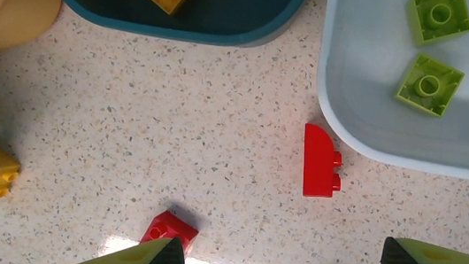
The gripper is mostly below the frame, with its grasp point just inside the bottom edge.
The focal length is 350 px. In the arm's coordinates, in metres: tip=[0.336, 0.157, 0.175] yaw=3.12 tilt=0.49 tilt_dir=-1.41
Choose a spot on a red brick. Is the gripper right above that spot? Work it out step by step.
Red brick: pixel (319, 161)
Going straight down, the gripper lands at: (302, 183)
Error right in the image ~ 0.012 m
Error up in the image ~ 0.014 m
Image right, in the arm's axes = (cos(yaw), sin(yaw)) = (cos(3.12), sin(3.12)) = (-1.000, 0.022)
Image up, in the arm's axes = (-sin(yaw), cos(yaw)) = (-0.022, -1.000)
Move = error right * image right + error up * image up = 0.012 * (-1.000, 0.022) + 0.014 * (-0.022, -1.000) = (-0.012, -0.014) m
New position = tip + move = (0.336, 0.157) + (-0.012, -0.014) = (0.324, 0.143) m
Length of the move = sqrt((-0.012)**2 + (-0.014)**2) = 0.018 m
Lined up (within 0.02 m)? 0.018 < 0.02, so yes
